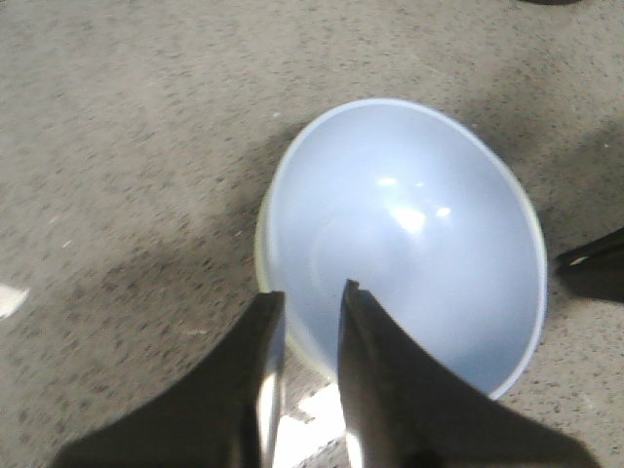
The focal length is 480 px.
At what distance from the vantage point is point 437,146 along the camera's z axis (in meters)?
0.214

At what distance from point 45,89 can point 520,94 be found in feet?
0.893

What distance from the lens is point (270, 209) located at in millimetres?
170

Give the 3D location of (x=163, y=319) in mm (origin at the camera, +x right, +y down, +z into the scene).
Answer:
(-74, 53, 237)

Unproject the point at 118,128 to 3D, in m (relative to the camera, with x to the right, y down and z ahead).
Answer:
(-0.103, -0.044, 0.254)

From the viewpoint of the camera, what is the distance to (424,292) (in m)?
0.243

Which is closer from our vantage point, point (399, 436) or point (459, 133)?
point (399, 436)

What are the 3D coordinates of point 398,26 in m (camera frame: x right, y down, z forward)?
(0.052, -0.114, 0.294)

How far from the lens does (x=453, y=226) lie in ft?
0.780

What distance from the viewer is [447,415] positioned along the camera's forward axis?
0.218ft

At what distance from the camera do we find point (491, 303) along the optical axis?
22.6 centimetres

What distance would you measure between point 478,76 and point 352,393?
9.81 inches

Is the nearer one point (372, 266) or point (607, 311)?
point (372, 266)

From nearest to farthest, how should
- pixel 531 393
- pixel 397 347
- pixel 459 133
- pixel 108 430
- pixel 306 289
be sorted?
pixel 108 430
pixel 397 347
pixel 459 133
pixel 306 289
pixel 531 393

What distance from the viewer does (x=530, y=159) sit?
29.0 cm

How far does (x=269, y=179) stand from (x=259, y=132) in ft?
0.092

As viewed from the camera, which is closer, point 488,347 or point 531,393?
point 488,347

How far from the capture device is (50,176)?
0.797ft

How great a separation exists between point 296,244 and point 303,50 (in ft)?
0.404

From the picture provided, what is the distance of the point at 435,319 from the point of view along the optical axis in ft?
0.778

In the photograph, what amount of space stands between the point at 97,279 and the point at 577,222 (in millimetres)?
268

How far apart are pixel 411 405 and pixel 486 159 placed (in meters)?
0.167

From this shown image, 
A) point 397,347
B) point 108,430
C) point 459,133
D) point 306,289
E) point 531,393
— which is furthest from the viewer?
point 531,393
